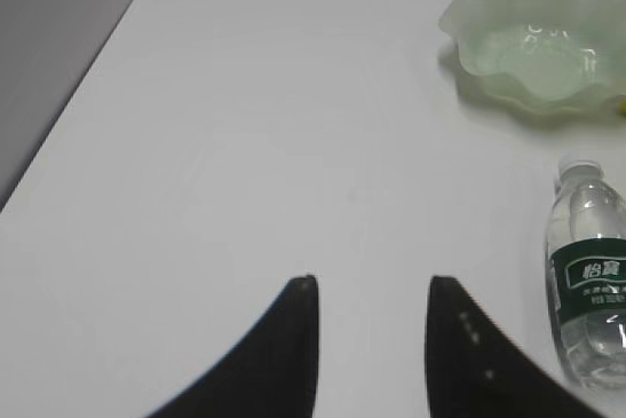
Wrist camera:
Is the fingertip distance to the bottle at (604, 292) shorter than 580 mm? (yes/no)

Yes.

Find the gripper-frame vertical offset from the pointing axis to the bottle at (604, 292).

Down 127 mm.

